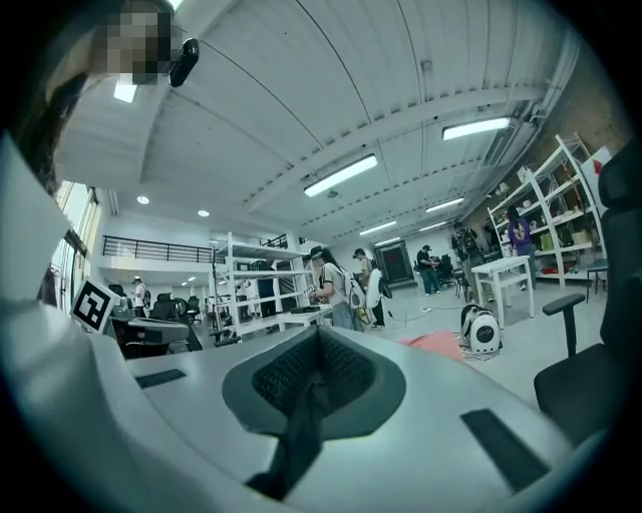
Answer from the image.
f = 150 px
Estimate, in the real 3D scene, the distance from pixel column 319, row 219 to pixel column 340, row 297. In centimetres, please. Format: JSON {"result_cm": 311.2}
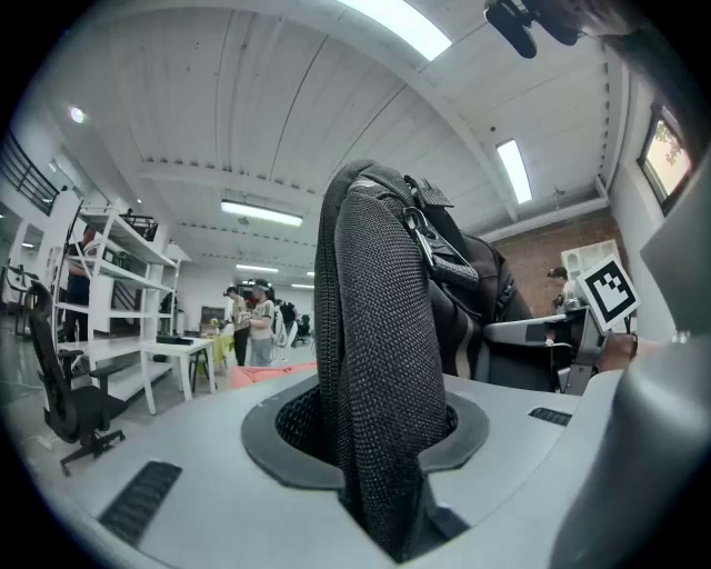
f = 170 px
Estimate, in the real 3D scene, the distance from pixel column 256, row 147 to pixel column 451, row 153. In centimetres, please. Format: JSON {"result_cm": 228.6}
